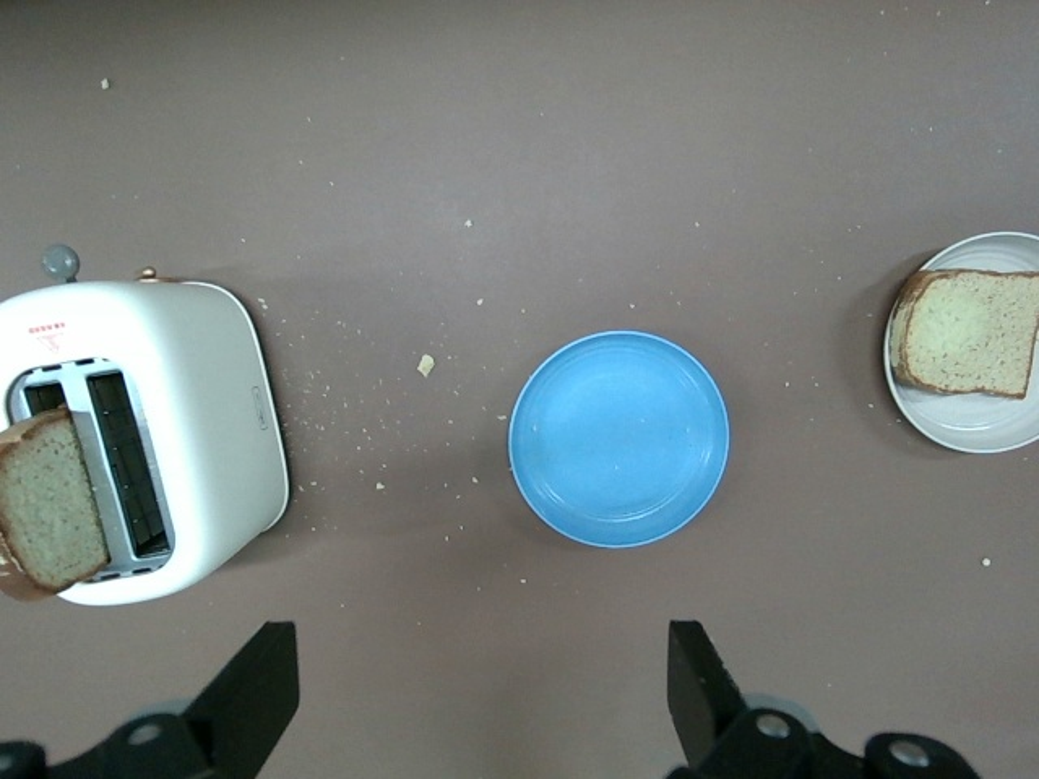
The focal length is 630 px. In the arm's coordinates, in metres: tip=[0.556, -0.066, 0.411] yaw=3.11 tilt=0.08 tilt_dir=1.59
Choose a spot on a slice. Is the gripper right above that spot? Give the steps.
Slice: pixel (52, 536)
Where the gripper would land: (511, 389)
Offset right in the picture ≈ -0.279 m
Offset up in the picture ≈ -0.056 m
Picture right, in the arm's axes = (cos(yaw), sin(yaw)) = (cos(3.11), sin(3.11)) = (-1.000, 0.032)
Picture up, in the arm's axes = (-sin(yaw), cos(yaw)) = (-0.032, -1.000)
Move = offset right · picture right + offset up · picture up = -0.279 · (-1.000, 0.032) + (-0.056) · (-0.032, -1.000) = (0.281, 0.047) m
New position = tip + move = (0.556, -0.066) + (0.281, 0.047) = (0.837, -0.019) m
Length of the move = √(0.281² + 0.047²) = 0.285 m
Lined up (within 0.02 m)? 0.285 ≥ 0.02, so no
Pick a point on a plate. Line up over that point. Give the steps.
Plate: pixel (619, 429)
Where the gripper would land: (511, 389)
Offset right in the picture ≈ 0.098 m
Offset up in the picture ≈ -0.039 m
Picture right, in the arm's axes = (cos(yaw), sin(yaw)) = (cos(3.11), sin(3.11)) = (-1.000, 0.032)
Picture up, in the arm's axes = (-sin(yaw), cos(yaw)) = (-0.032, -1.000)
Move = offset right · picture right + offset up · picture up = 0.098 · (-1.000, 0.032) + (-0.039) · (-0.032, -1.000) = (-0.097, 0.042) m
New position = tip + move = (0.556, -0.066) + (-0.097, 0.042) = (0.459, -0.024) m
Length of the move = √((-0.097)² + 0.042²) = 0.106 m
Lined up to begin with (within 0.02 m)? 0.106 ≥ 0.02, so no
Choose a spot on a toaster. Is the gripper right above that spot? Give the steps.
Toaster: pixel (153, 361)
Where the gripper would land: (511, 389)
Offset right in the picture ≈ -0.232 m
Offset up in the picture ≈ 0.048 m
Picture right, in the arm's axes = (cos(yaw), sin(yaw)) = (cos(3.11), sin(3.11)) = (-1.000, 0.032)
Picture up, in the arm's axes = (-sin(yaw), cos(yaw)) = (-0.032, -1.000)
Move = offset right · picture right + offset up · picture up = -0.232 · (-1.000, 0.032) + 0.048 · (-0.032, -1.000) = (0.230, -0.055) m
New position = tip + move = (0.556, -0.066) + (0.230, -0.055) = (0.786, -0.121) m
Length of the move = √(0.230² + (-0.055)²) = 0.236 m
Lined up (within 0.02 m)? 0.236 ≥ 0.02, so no
